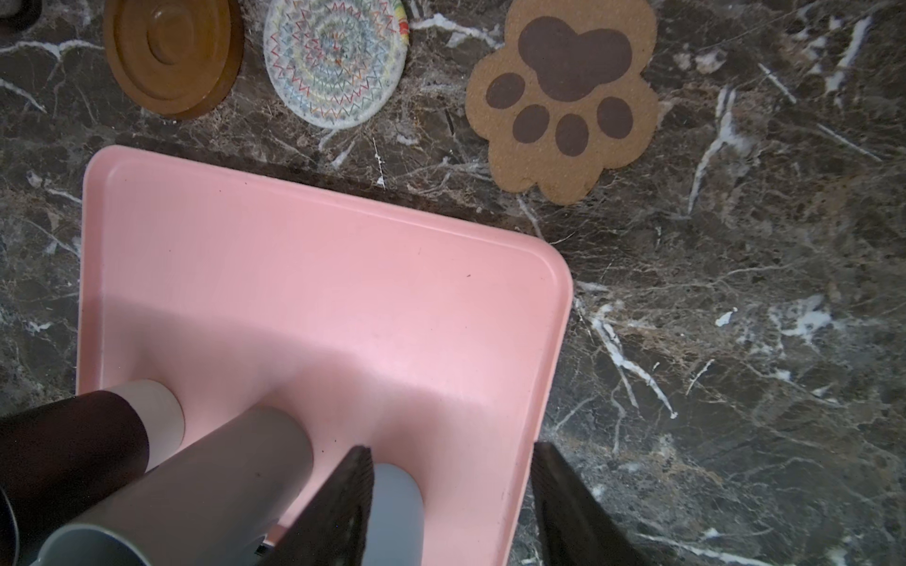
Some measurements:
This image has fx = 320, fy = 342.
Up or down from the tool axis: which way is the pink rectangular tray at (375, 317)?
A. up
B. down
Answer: B
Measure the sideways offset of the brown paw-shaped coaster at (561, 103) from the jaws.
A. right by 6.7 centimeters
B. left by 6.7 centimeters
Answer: A
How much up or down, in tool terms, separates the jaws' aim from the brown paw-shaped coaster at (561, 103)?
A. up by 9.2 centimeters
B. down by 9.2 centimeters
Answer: A
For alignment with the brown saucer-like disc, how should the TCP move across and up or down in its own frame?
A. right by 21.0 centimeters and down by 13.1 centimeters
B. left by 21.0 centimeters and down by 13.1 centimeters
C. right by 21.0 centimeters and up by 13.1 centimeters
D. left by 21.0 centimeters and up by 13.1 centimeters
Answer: D
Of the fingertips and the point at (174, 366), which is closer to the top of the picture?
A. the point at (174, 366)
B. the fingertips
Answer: A
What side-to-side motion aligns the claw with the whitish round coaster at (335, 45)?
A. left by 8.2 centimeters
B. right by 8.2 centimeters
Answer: A
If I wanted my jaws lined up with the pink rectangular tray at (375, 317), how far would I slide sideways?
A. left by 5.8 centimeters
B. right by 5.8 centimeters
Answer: A
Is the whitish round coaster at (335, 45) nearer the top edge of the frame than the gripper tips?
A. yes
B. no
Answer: A
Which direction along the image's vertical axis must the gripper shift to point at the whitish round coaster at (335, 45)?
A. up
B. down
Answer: A
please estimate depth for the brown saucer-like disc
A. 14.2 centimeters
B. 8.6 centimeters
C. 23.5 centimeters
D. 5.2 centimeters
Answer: C
